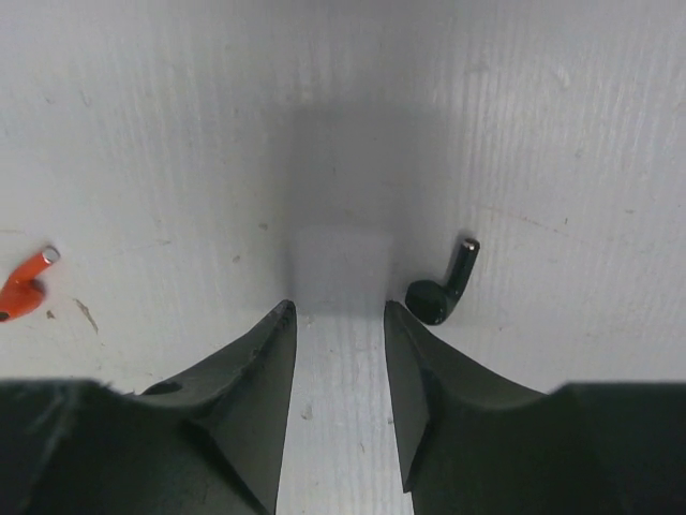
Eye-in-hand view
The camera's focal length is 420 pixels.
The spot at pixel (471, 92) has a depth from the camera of 12 cm.
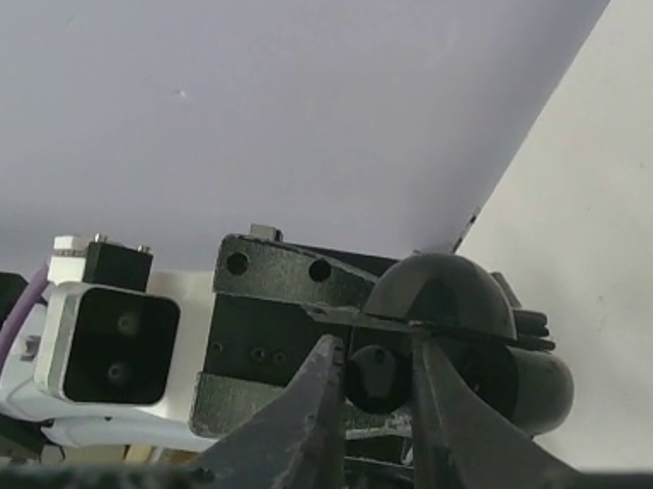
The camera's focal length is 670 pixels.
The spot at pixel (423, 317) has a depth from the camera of 14 cm.
